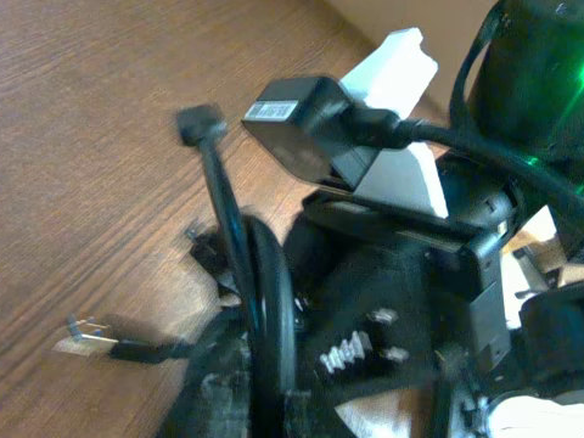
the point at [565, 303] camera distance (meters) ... 0.345
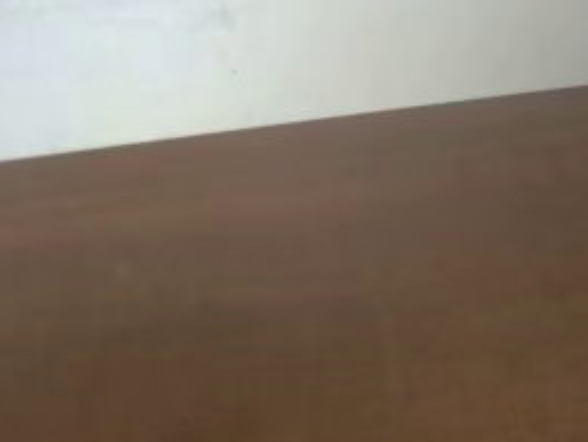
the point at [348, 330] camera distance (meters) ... 0.380
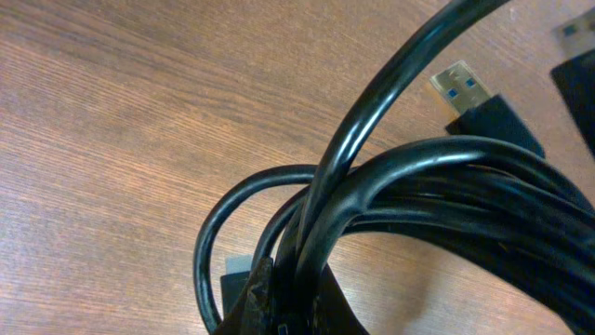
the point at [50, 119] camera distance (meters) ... 0.203
